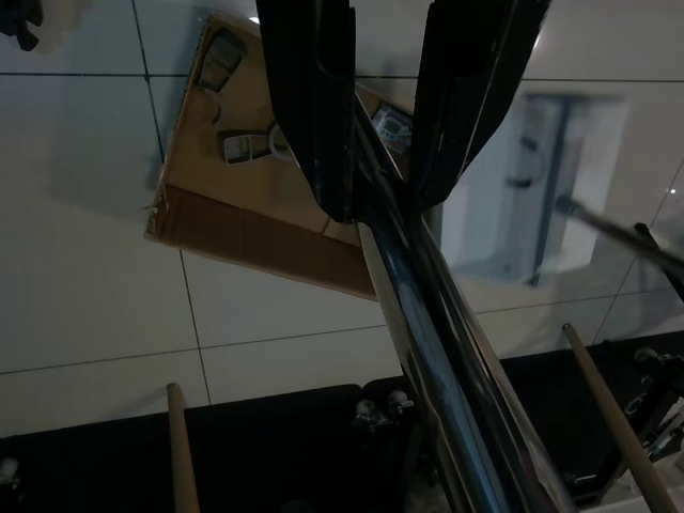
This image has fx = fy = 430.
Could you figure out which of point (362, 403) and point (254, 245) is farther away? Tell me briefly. Probably point (362, 403).
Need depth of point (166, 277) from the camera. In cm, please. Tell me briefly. Somewhere near 77.2cm.
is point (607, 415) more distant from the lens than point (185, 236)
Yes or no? Yes
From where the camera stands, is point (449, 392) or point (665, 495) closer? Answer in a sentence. Point (449, 392) is the nearer one.
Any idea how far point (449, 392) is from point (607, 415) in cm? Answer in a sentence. They're about 109.2cm apart.
